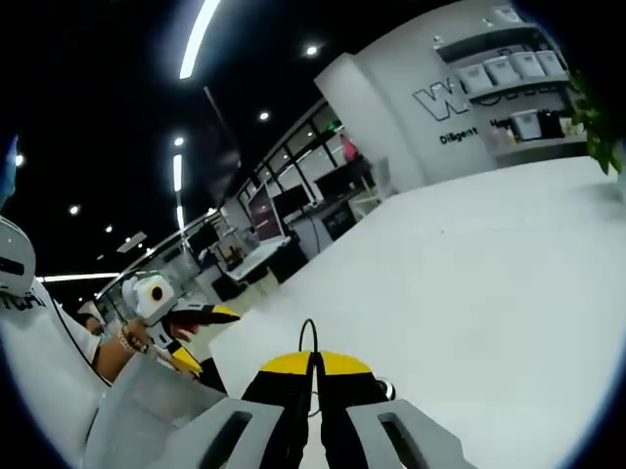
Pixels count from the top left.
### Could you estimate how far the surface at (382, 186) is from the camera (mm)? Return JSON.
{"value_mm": 2270}

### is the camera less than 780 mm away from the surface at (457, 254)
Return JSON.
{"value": true}

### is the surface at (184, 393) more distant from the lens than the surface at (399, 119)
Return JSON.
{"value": false}

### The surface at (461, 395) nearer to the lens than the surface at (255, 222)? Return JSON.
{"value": true}

